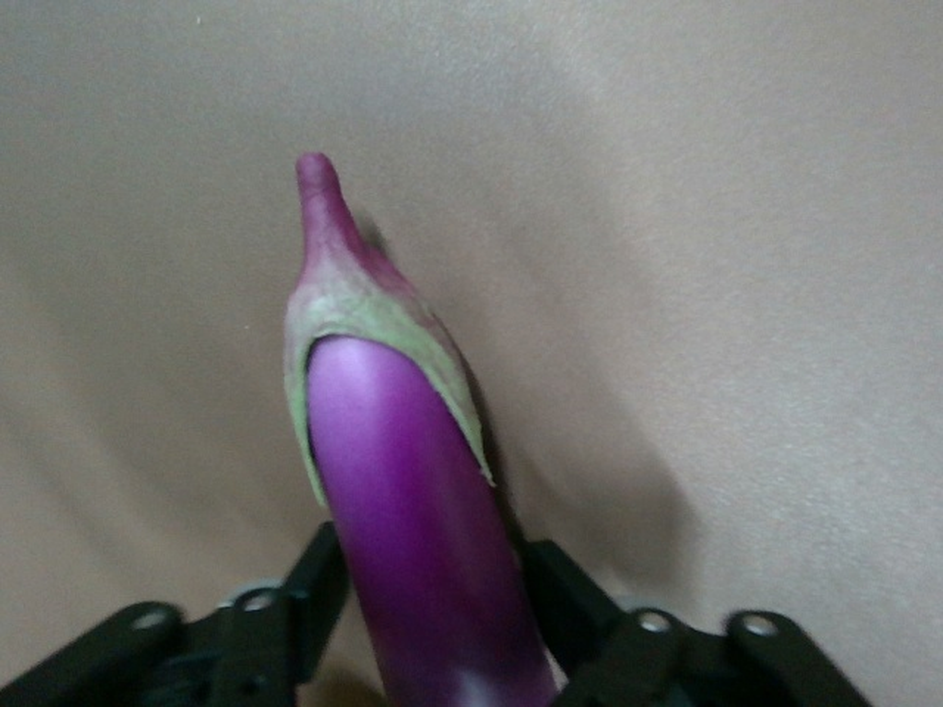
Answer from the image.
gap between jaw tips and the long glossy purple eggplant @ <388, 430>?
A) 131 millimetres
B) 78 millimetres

B

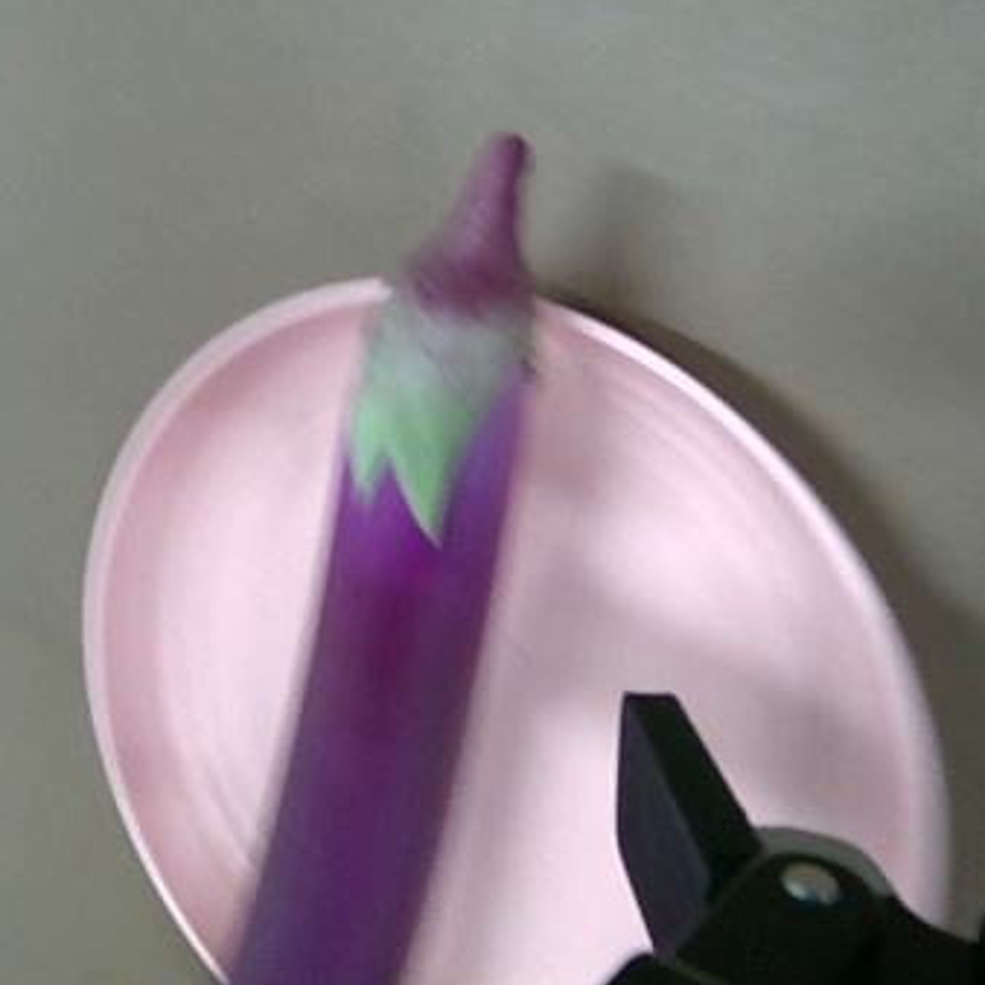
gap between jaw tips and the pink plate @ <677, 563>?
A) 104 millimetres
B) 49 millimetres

A

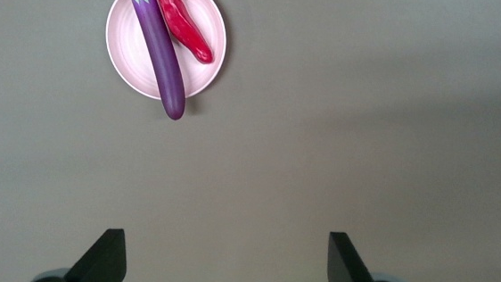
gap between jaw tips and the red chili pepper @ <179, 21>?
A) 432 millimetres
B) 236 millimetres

A

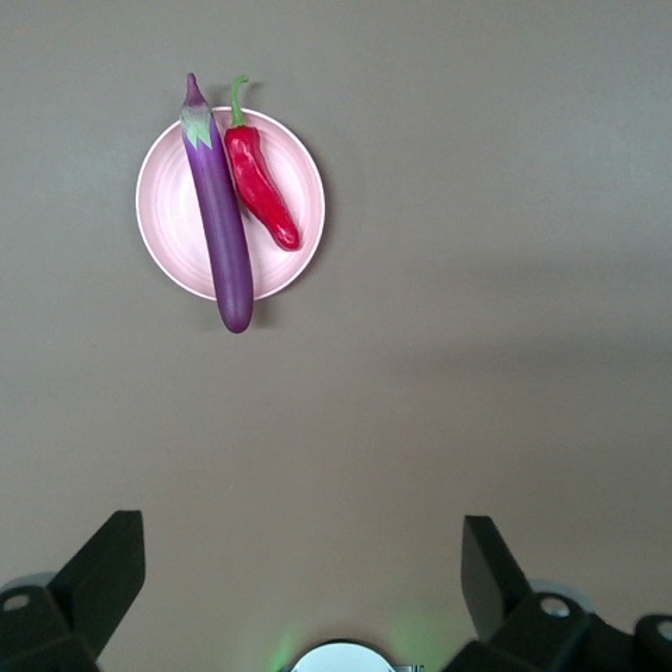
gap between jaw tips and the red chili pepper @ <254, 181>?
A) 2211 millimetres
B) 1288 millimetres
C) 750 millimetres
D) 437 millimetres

D

